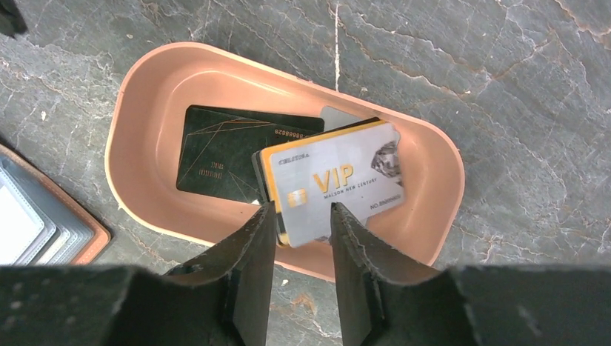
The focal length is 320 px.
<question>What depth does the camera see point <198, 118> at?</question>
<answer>0.199m</answer>
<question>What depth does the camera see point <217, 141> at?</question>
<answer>0.202m</answer>
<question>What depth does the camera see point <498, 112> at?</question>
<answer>0.213m</answer>
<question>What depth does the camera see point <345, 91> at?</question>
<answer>0.207m</answer>
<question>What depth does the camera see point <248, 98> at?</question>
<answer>0.200m</answer>
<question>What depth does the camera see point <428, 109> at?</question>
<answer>0.211m</answer>
